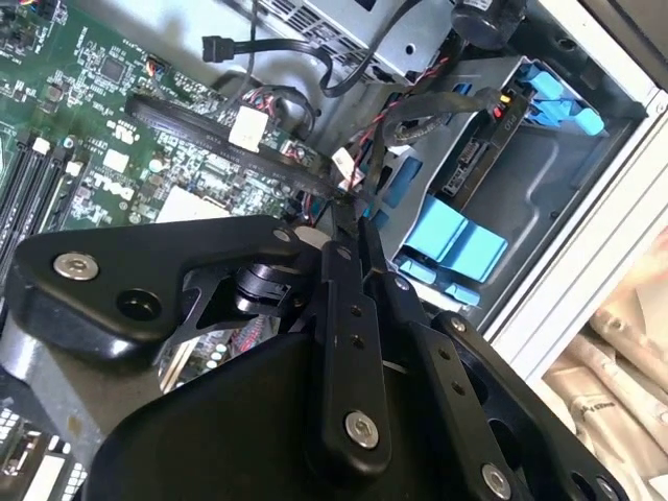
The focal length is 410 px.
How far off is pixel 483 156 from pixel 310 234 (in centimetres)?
11.1

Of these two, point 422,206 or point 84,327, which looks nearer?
point 84,327

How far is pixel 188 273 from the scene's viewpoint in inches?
3.30

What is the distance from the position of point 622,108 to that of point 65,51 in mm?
311

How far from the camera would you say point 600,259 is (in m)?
0.449

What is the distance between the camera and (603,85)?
18.8cm

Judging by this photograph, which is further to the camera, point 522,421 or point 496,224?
point 496,224

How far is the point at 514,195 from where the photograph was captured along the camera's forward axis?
0.249m

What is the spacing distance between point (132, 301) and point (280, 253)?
45mm

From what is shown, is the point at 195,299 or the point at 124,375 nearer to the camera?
the point at 124,375

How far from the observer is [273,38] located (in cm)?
26.1

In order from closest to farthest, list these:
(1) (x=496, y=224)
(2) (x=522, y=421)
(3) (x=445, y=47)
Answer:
(2) (x=522, y=421) < (3) (x=445, y=47) < (1) (x=496, y=224)

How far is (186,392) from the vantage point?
0.210 feet

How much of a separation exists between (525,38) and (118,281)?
8.50 inches

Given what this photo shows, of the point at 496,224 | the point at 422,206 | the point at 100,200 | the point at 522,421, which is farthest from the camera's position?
the point at 100,200

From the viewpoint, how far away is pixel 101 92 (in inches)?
10.30

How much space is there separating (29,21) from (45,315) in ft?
0.867

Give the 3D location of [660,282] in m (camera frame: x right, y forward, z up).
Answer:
(0.563, 0.703, -0.056)

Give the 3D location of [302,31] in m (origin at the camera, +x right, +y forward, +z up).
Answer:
(-0.019, 0.259, 0.137)

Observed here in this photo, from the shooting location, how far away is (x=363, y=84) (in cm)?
31.1

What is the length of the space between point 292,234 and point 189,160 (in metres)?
0.203

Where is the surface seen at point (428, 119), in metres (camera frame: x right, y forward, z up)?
(0.046, 0.200, 0.063)

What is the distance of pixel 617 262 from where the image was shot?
18.01 inches
